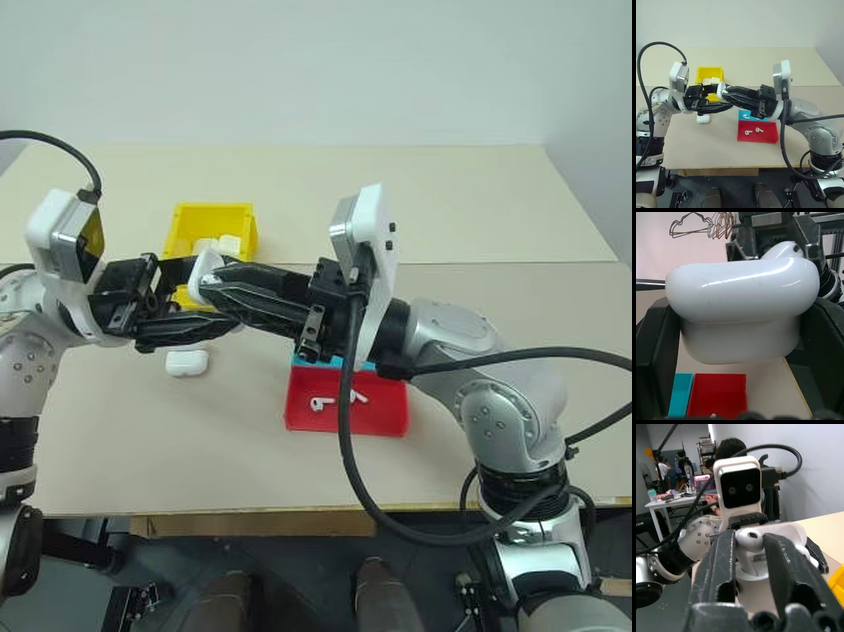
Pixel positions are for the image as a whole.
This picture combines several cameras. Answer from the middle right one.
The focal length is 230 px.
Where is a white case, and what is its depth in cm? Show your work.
Position in the image: (742, 306)
Endpoints: (680, 316), (811, 305)
Apparent span = √((811 - 680)² + (316 - 305)²) = 131 px
Actual span ≈ 4.6 cm
Depth = focal length × actual span / apparent span = 230 × 4.6 / 131 = 8.1 cm
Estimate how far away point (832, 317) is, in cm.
7.3
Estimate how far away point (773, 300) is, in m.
0.074
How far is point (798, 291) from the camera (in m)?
0.074
